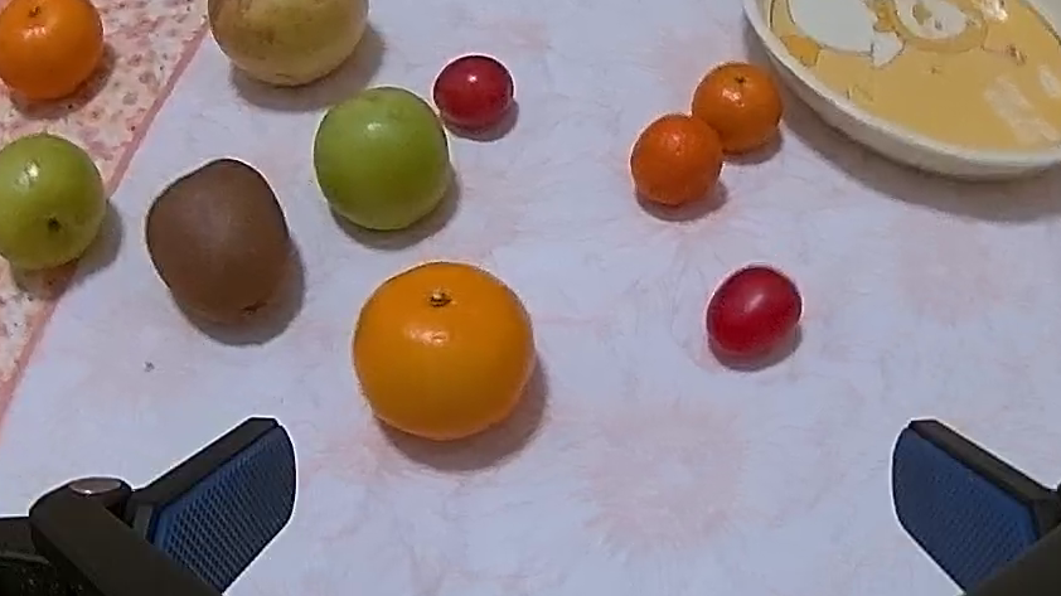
To shove the smooth green apple toward the middle of the image, which side of it do you press on, right or left?
[a] left
[b] right
Answer: a
Which way would a fan aimed from the fuzzy brown oval kiwi at the smooth green apple push the air, left or right as seen by the camera?
[a] left
[b] right
Answer: a
Which way could the oval red tomato located at (750, 313) slide in the image and risk hitting the fuzzy brown oval kiwi, left or right?
[a] right
[b] left
Answer: b
Bucketing x into two bins where bin 0 is the left half, which does the part of the pink cloth located at (699, 541) fall in, column 0 or column 1?
[a] column 1
[b] column 0
Answer: a
